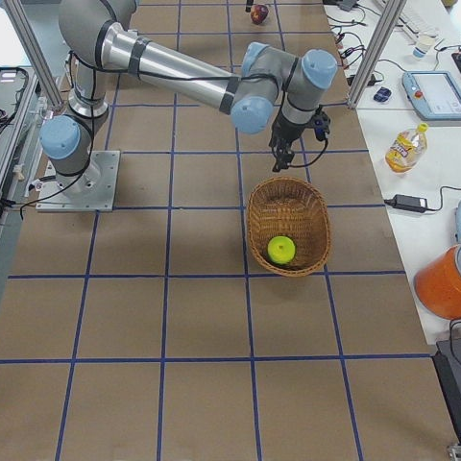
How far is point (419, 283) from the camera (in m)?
1.10
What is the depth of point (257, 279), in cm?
105.6
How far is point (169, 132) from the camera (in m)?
1.35
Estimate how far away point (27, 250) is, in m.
1.11
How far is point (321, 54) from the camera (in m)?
0.74
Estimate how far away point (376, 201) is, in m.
1.19
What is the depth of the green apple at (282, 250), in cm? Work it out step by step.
Physical size: about 7.7 cm
Edge pixels: (268, 250), (295, 250)
Apparent size = 295 - 268 = 27 px
Focal length: about 350 px
Depth = focal length * physical size / apparent size = 350 * 7.7 / 27 = 99.8 cm
